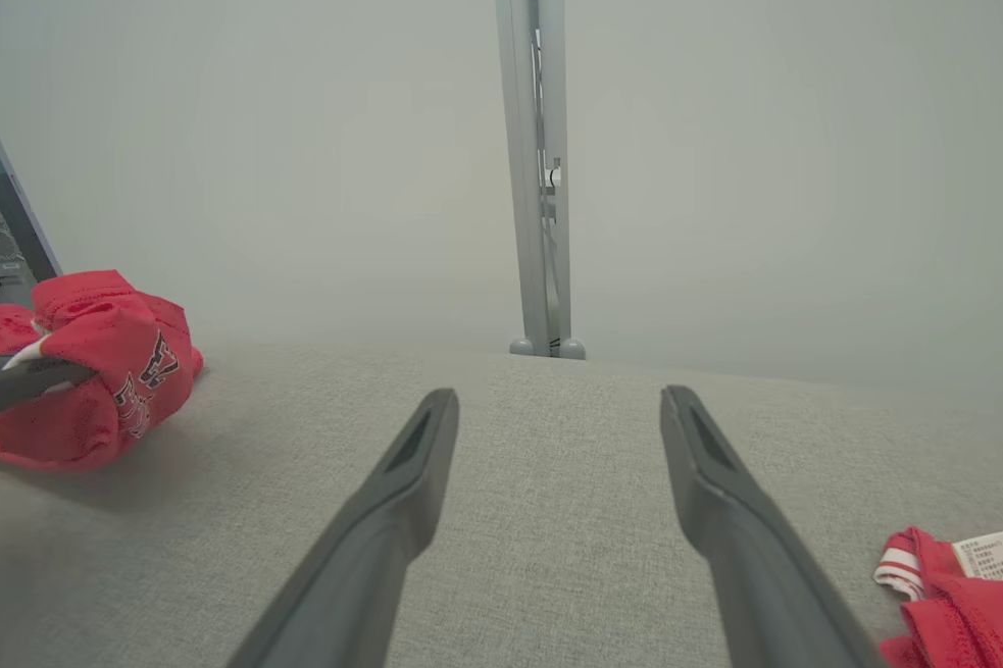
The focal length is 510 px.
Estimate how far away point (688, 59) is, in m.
0.55
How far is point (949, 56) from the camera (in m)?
0.48
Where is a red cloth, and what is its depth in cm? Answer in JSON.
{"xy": [115, 329], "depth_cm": 24.4}
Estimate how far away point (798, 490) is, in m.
0.29
